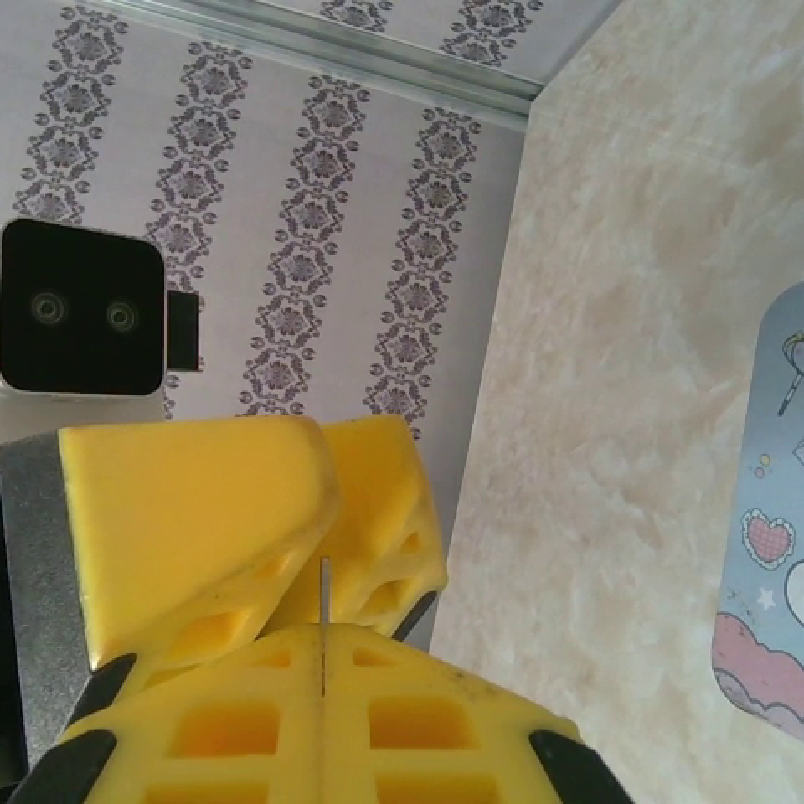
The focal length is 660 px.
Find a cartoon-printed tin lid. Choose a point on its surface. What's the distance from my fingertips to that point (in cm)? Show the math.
Where the fingertips would meet: pixel (326, 658), depth: about 9.3 cm
Cartoon-printed tin lid: pixel (784, 640), depth: about 17.9 cm
Forward = object depth - fingertip depth = 17.9 - 9.3 = 8.6 cm
Right of the fingertips: about 12.7 cm
Down from the fingertips: about 2.8 cm
Straight-line distance = sqrt(forward^2 + right^2 + down^2) = sqrt(8.6^2 + 12.7^2 + 2.8^2) = 15.6 cm
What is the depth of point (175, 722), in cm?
6.7
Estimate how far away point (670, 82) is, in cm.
43.5
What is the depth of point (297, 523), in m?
0.086
